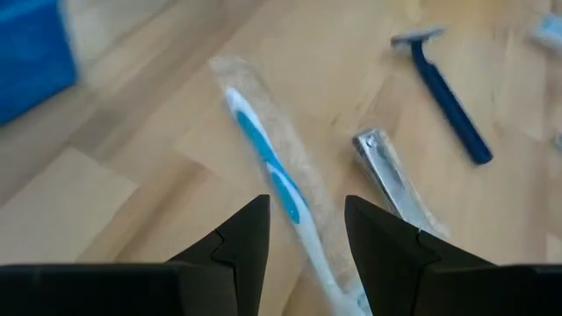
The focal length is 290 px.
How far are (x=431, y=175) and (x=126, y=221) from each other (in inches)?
7.15

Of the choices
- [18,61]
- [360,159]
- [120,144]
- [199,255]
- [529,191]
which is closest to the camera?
[199,255]

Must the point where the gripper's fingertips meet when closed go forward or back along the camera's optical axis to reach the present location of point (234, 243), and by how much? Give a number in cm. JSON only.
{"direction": "back", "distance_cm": 4.1}

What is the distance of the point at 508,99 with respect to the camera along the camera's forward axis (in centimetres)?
23.8

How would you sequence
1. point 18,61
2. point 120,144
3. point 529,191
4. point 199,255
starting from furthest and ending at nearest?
point 529,191 → point 120,144 → point 18,61 → point 199,255

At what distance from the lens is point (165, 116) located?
16.3cm

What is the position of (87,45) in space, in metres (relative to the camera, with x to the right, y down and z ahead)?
(-0.119, -0.070, 0.171)

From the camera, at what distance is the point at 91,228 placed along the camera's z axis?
0.131m

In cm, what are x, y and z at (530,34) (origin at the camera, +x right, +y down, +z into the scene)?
(24.6, -12.6, 28.0)

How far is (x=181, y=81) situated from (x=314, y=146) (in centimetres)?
9.2

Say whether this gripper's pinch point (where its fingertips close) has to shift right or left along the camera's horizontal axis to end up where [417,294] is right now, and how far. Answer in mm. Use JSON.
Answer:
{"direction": "right", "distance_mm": 18}

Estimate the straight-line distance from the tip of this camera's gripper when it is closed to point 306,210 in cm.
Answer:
4.3

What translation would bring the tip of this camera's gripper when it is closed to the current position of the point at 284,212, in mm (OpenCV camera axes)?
(-10, 9, 45)

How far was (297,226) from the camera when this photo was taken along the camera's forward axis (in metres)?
0.151

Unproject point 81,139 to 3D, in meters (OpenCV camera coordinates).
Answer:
(-0.105, -0.011, 0.147)

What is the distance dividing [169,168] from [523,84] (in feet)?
0.990

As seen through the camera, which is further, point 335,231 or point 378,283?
point 335,231

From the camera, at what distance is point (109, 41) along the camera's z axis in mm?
175

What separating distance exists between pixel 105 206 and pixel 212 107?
78 mm

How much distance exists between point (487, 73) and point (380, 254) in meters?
0.251

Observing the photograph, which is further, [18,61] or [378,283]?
[18,61]

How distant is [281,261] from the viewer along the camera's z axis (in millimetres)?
144

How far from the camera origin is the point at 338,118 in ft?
0.622

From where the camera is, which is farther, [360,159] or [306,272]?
[360,159]

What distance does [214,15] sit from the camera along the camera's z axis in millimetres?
204

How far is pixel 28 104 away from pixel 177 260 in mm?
142

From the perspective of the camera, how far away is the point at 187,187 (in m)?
0.149
